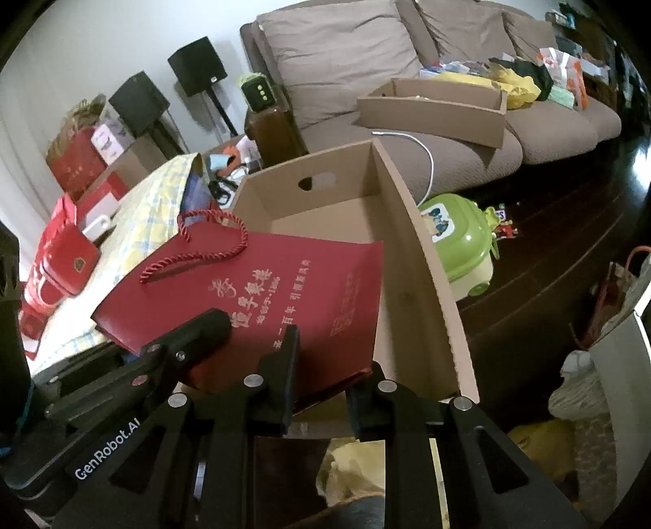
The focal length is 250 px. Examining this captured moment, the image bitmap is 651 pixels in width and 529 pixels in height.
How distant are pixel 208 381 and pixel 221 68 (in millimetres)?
1088

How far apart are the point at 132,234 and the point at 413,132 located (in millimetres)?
605

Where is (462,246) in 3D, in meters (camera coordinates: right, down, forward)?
(0.268, -0.044, 0.415)

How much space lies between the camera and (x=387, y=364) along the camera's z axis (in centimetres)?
25.4

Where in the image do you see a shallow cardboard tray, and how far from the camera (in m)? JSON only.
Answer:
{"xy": [435, 106], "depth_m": 0.418}

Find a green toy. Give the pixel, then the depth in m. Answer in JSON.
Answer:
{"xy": [460, 240], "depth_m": 0.417}

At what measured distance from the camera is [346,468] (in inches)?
15.53

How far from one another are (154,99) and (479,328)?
133.3 centimetres

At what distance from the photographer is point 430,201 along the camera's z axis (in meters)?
0.510

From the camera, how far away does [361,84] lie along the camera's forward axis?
646 mm

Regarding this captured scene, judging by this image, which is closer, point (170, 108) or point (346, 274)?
point (346, 274)

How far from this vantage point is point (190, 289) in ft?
0.479

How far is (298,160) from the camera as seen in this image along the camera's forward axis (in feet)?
1.276

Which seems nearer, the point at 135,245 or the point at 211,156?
the point at 135,245

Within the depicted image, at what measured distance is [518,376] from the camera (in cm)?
46.4

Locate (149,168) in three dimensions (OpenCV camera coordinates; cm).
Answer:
(-63.0, -37.6, 71.8)

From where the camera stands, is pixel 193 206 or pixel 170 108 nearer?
pixel 193 206

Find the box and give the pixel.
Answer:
[411,244]

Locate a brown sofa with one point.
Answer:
(346, 53)

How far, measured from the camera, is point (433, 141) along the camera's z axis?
1.559 ft

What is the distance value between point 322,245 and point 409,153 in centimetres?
41.3
